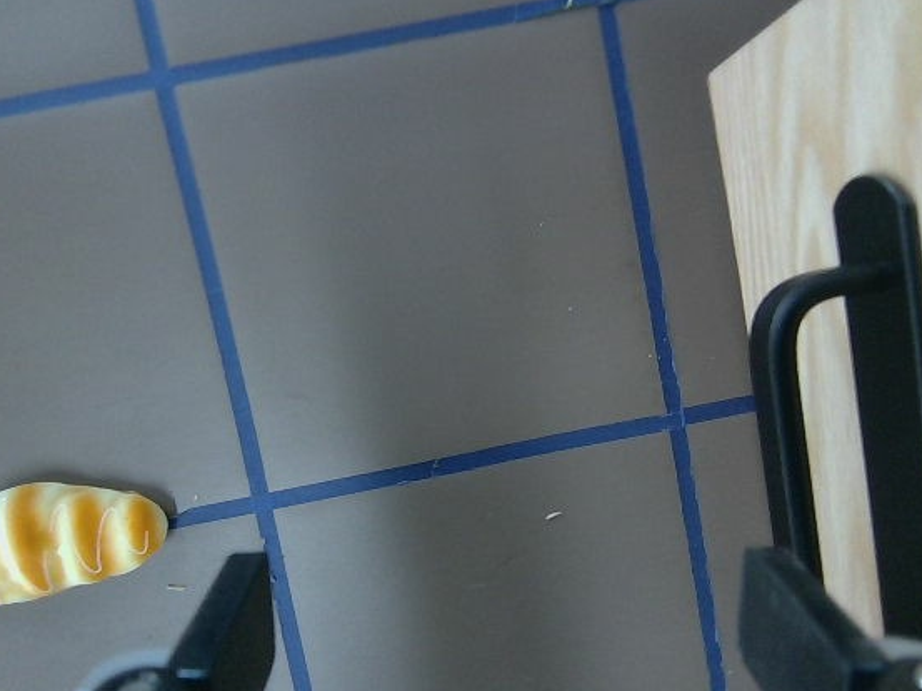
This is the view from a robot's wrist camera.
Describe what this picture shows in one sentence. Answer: A gripper's dark fingertips hover over a grey surface marked with blue lines, with a bread-like item at the left and a wooden panel with a black handle at the right.
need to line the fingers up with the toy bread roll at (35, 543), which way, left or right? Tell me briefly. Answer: Looks like left.
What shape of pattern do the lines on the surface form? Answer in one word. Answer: Grid
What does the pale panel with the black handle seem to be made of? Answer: It seems to be made of light-coloured wood.
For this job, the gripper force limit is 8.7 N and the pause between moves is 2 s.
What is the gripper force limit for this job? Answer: 8.7 N
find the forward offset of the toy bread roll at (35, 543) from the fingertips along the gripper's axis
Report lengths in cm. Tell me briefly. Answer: Around 21.8 cm forward.
